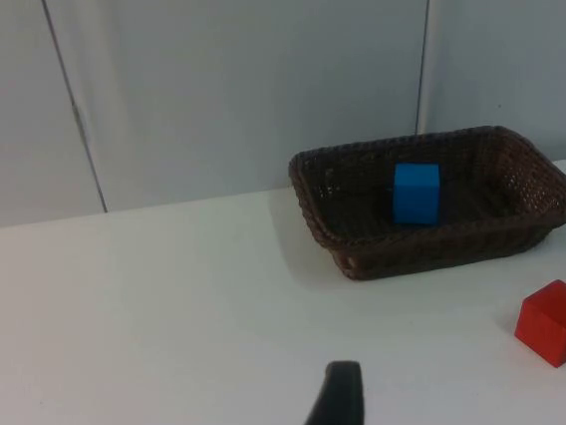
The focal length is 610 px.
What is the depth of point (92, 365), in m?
0.563
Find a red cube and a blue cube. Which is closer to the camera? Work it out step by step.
Red cube: at (559, 320), depth: about 53.3 cm
Blue cube: at (417, 184), depth: about 66.4 cm
Comparison: 53.3 < 66.4
Closer to the camera: red cube
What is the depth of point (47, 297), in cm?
63.4
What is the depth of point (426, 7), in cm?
68.4
